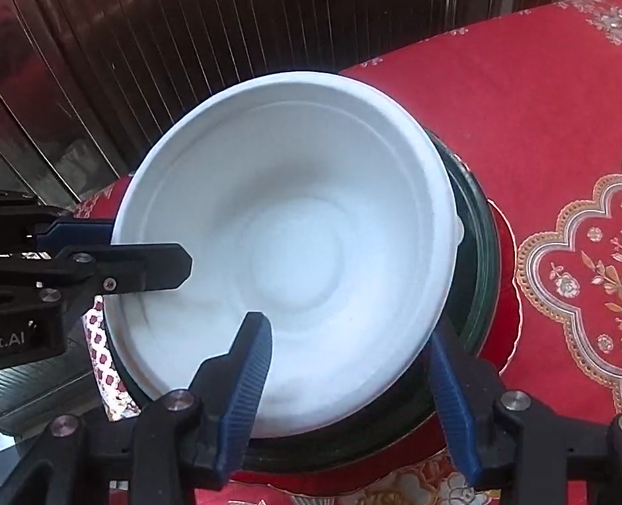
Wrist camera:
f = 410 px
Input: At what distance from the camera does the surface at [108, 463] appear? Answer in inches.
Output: ~2.7 inches
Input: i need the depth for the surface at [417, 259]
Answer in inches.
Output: ~5.0 inches
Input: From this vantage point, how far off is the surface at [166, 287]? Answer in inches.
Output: ~6.3 inches
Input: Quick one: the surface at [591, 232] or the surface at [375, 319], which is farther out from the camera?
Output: the surface at [591, 232]
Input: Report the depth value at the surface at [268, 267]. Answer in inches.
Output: ~6.9 inches
